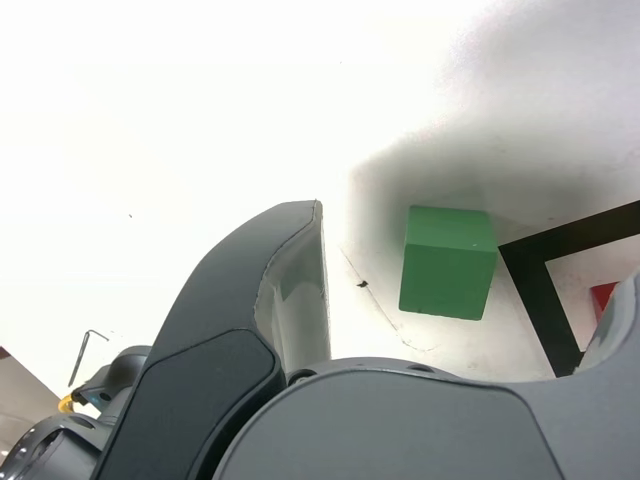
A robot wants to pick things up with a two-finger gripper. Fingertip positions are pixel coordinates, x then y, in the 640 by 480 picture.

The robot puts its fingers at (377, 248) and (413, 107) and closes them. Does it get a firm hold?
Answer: No

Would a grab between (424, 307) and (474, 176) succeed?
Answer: Yes

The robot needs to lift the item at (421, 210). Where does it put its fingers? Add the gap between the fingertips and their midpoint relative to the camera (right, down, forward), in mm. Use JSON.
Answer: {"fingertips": [[384, 242], [505, 255]], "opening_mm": 62, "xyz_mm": [67, 4, 206]}

